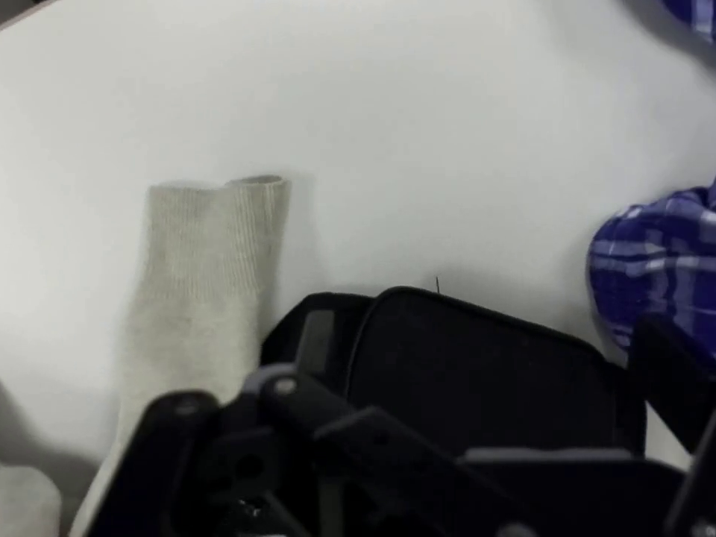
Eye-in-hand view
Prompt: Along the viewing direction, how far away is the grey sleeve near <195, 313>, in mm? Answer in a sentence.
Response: Relative to the camera, the grey sleeve near <195, 313> sits at a depth of 298 mm.

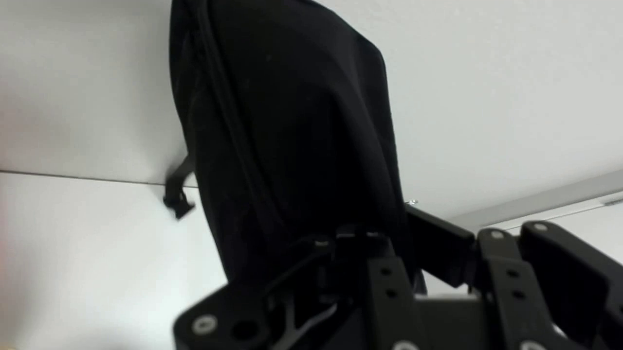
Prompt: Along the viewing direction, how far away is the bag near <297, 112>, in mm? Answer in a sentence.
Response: Relative to the camera, the bag near <297, 112> sits at a depth of 138 mm.

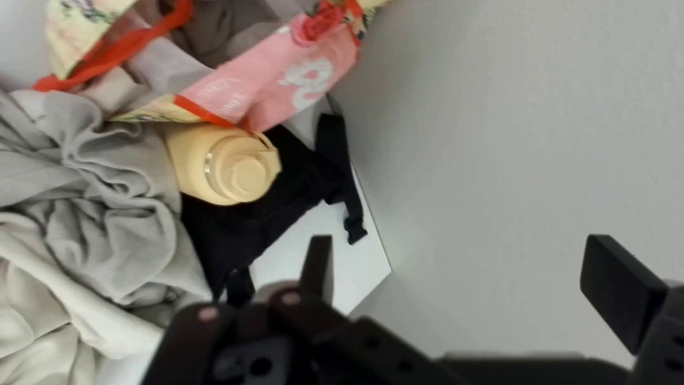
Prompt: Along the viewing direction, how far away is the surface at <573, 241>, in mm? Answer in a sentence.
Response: Relative to the camera, the surface at <573, 241> sits at a depth of 605 mm.

